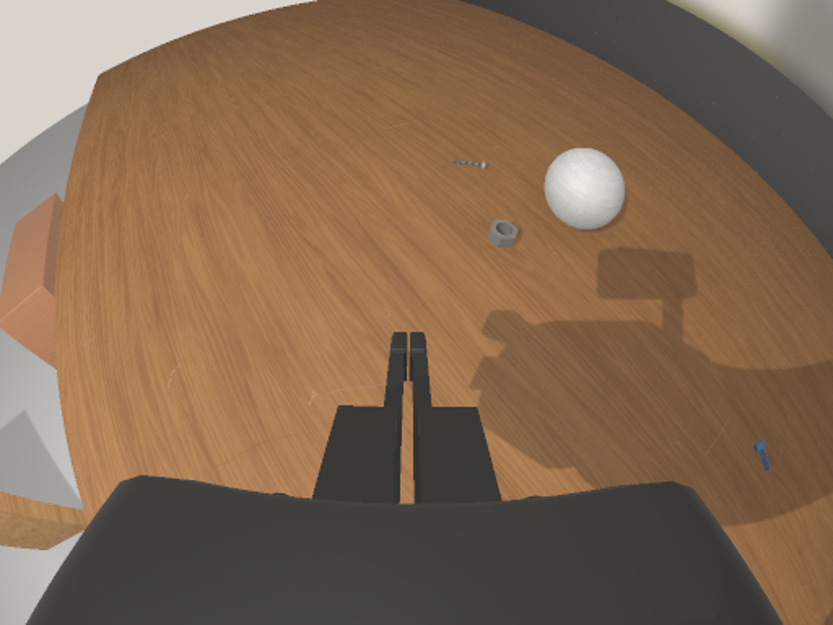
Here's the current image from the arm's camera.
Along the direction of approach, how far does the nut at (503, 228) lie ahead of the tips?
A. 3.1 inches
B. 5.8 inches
B.

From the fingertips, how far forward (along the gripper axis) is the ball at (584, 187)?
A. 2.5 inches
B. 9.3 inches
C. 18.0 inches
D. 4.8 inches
D.

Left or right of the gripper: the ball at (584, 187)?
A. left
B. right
B.

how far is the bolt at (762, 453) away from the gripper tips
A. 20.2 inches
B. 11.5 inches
B.

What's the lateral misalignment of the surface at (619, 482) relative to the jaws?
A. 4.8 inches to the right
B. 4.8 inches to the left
A.

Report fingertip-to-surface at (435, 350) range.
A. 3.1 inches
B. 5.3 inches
A.

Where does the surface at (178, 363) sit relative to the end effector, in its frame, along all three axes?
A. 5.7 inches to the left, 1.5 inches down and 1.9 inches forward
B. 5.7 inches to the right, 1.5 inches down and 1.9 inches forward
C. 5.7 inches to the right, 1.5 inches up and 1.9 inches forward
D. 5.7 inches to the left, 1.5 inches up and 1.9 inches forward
A.

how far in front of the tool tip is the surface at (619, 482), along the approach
0.2 inches.

